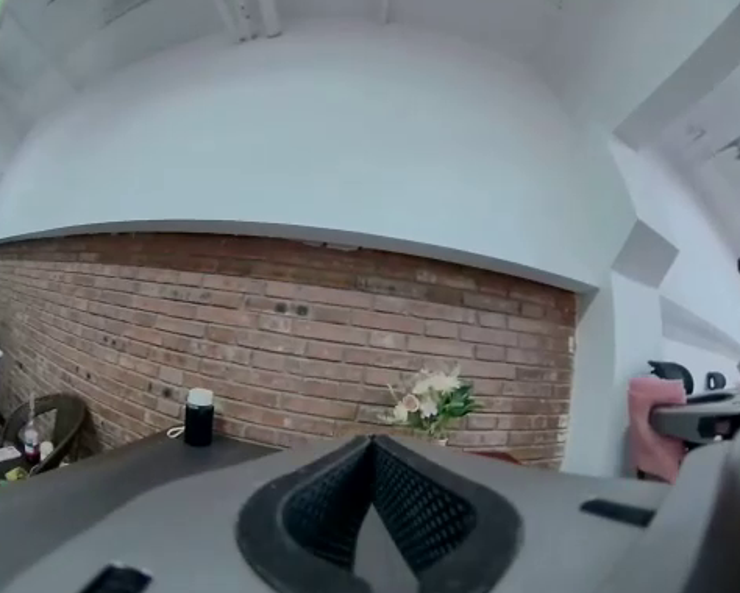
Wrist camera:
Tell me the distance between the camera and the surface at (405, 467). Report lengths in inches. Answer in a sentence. From the lens, the surface at (405, 467) is about 3 in away.
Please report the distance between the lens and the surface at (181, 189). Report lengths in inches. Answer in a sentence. The range from the camera to the surface at (181, 189) is 26 in.
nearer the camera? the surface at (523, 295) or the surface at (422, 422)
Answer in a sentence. Looking at the surface at (523, 295) and the surface at (422, 422), what sits nearer the lens is the surface at (422, 422).
